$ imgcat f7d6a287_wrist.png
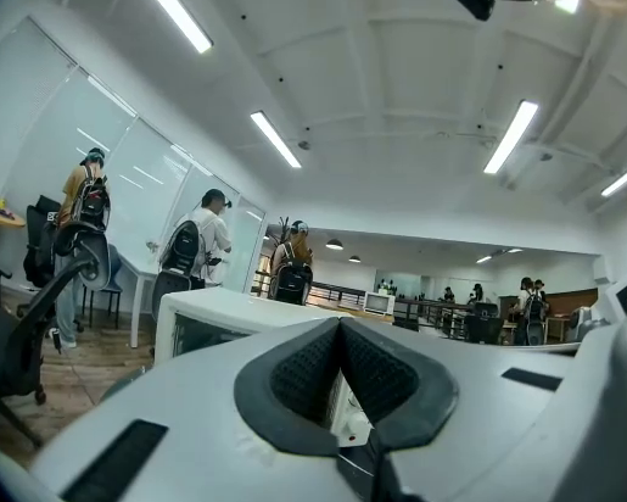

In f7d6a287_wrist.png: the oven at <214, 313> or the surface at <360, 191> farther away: The surface at <360, 191>
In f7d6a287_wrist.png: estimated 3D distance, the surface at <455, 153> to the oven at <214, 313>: 3.95 m
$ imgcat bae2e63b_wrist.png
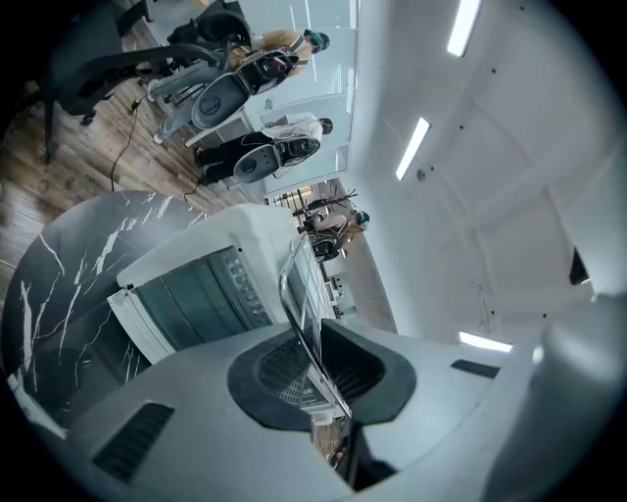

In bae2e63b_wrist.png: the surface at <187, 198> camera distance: 1.18 m
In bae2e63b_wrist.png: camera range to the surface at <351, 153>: 3.23 m
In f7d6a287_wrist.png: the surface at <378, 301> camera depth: 2.46 m
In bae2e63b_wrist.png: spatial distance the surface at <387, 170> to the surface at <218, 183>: 3.63 m
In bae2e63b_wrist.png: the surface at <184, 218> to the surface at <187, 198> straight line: 1.37 m
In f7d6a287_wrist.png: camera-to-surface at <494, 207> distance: 2.56 m
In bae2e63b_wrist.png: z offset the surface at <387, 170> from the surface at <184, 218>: 2.93 m
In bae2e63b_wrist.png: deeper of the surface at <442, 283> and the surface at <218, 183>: The surface at <442, 283>
